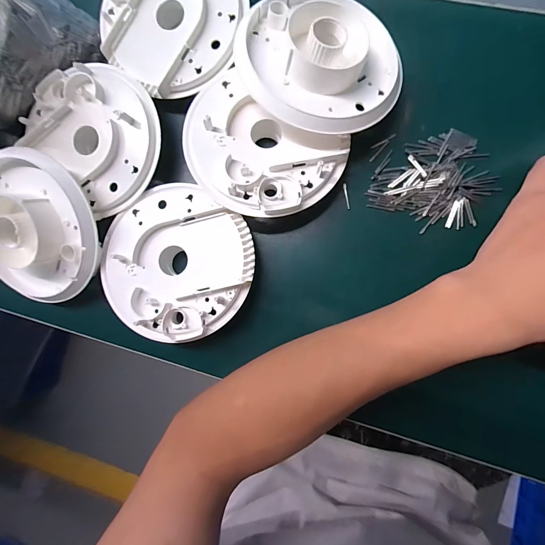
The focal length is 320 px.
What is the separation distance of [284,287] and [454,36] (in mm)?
246

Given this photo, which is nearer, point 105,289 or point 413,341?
point 413,341

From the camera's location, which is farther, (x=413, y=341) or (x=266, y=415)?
(x=266, y=415)

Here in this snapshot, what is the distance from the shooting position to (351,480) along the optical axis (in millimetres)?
380

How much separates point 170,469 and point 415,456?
32.0cm

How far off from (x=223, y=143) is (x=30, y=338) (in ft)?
2.78

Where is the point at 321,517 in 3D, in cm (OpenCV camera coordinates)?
(5.2, 26.1, 34.6)

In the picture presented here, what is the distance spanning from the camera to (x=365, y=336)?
0.663ft

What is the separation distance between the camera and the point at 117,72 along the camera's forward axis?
0.843ft

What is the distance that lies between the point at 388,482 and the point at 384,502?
21 millimetres

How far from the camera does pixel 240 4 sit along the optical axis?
250 millimetres

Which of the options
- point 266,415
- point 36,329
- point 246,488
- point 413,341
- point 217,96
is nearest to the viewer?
point 413,341

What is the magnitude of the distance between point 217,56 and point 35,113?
0.554ft

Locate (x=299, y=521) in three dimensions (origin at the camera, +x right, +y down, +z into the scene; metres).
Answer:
(0.028, 0.263, 0.342)

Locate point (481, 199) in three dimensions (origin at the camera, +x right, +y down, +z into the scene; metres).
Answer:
(0.163, -0.057, 0.251)

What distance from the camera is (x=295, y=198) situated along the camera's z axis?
0.23 metres

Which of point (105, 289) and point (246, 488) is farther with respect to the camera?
point (246, 488)

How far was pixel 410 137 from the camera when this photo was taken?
0.26 m

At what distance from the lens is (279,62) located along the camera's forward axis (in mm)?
232

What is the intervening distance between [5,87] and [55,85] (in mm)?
37

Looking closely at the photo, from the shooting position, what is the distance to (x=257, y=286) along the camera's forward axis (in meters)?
0.27

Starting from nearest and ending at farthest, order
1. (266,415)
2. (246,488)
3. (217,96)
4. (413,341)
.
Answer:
1. (413,341)
2. (266,415)
3. (217,96)
4. (246,488)

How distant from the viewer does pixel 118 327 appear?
10.45 inches
